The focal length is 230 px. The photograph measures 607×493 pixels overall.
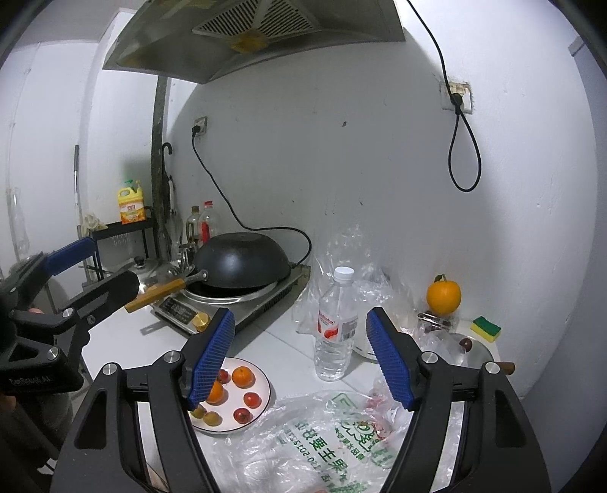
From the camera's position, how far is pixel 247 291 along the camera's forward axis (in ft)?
1.872

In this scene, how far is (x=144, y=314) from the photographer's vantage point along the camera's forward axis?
56.7 cm

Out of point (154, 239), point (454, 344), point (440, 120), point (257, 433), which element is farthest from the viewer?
point (154, 239)

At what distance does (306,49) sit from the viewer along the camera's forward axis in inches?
22.90

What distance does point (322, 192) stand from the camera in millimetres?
702

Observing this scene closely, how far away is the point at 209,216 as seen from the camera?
2.695 ft

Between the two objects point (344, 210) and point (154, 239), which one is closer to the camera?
point (344, 210)

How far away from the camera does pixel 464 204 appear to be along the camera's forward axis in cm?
50.0

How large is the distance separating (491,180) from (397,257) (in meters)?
0.355

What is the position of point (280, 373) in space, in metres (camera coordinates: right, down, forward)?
(-0.040, 0.253, 0.421)

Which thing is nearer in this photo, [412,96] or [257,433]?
[257,433]

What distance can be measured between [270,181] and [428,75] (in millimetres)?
628

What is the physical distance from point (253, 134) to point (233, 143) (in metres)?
0.106

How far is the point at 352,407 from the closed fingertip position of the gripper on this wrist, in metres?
0.303

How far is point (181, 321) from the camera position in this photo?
46.6 centimetres

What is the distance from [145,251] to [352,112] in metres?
1.271

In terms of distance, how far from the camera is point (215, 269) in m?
0.581

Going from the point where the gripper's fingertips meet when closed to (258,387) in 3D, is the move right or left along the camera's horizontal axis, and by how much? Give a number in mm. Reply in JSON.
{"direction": "left", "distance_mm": 77}

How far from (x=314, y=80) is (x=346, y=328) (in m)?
0.719

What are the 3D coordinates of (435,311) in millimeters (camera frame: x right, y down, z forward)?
(342, 160, 506)

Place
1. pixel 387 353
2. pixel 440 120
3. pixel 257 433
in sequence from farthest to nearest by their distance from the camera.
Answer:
1. pixel 440 120
2. pixel 257 433
3. pixel 387 353

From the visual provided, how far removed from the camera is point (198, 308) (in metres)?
0.500

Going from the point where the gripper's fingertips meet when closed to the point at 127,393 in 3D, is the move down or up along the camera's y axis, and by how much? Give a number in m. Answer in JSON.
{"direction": "down", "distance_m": 0.021}

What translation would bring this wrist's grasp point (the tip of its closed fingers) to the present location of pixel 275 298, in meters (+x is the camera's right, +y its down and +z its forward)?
(-0.069, 0.105, 0.518)

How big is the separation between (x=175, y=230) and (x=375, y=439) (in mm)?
1189

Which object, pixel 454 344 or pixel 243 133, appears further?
pixel 243 133

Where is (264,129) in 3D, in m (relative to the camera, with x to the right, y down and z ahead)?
(-0.125, -0.418, 0.748)
